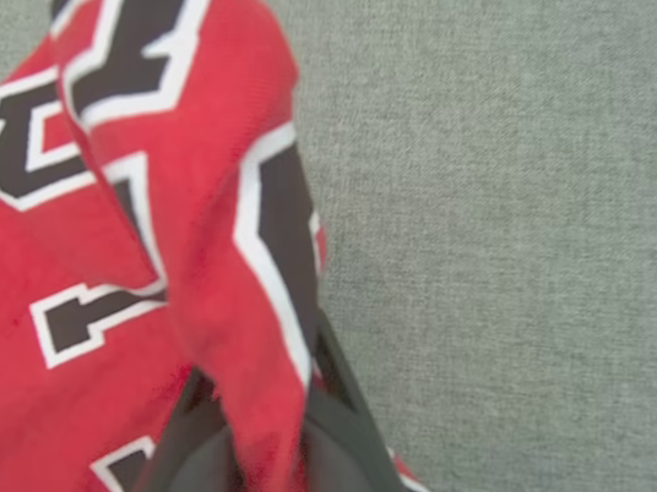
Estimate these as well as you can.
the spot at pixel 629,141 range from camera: 18 cm.
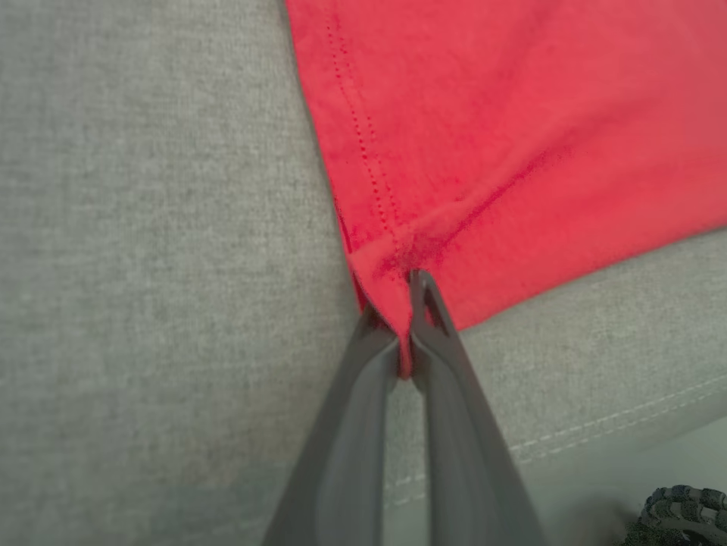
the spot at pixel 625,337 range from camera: 13 cm.
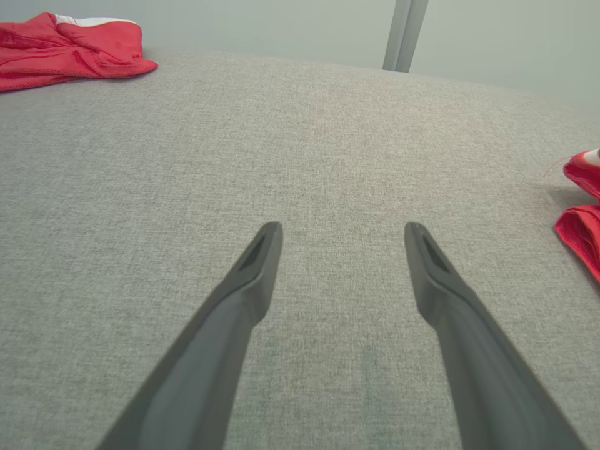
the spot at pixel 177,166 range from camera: 22 cm.
